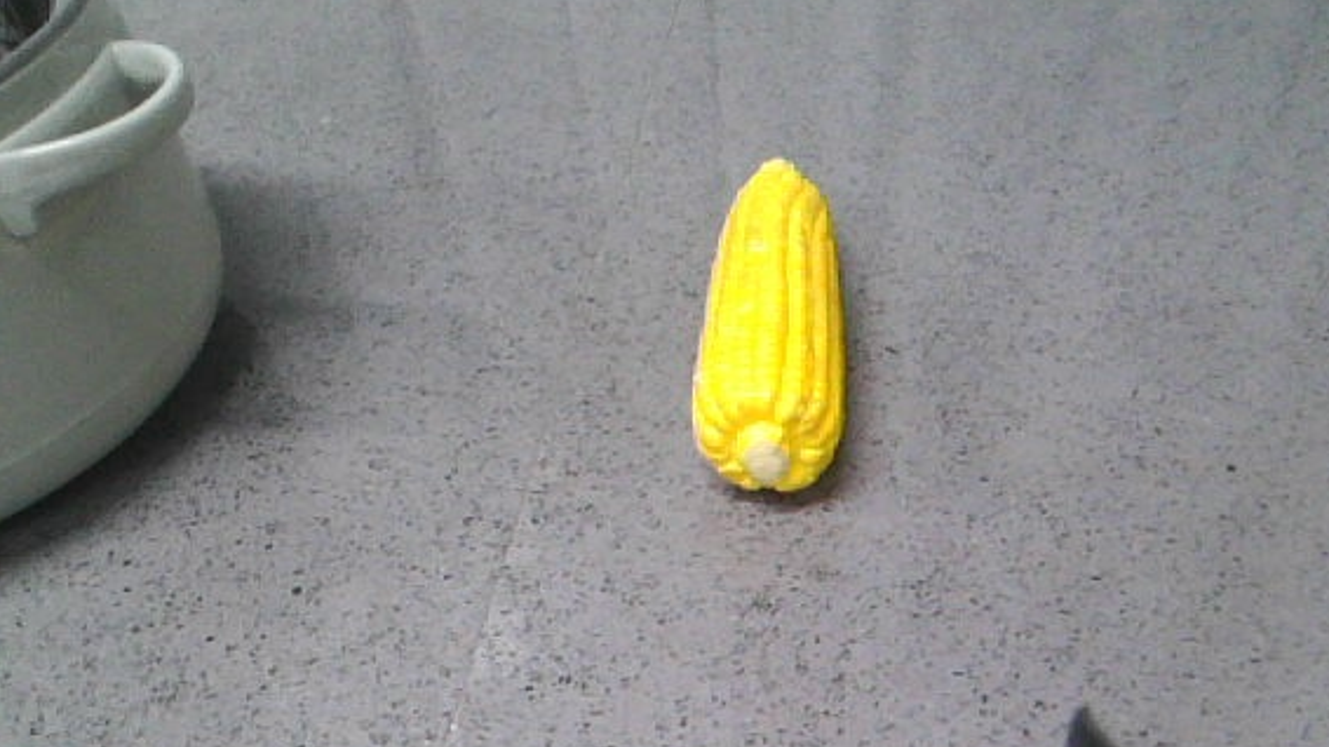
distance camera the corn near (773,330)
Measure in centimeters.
The camera is separated from the corn near (773,330) by 37.3cm.

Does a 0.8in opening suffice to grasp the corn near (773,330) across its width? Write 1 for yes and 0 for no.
0

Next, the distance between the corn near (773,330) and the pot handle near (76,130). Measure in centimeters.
The distance separating the corn near (773,330) and the pot handle near (76,130) is roughly 21.0cm.

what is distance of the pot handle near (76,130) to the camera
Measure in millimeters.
Measured from the camera, the pot handle near (76,130) is 332mm away.

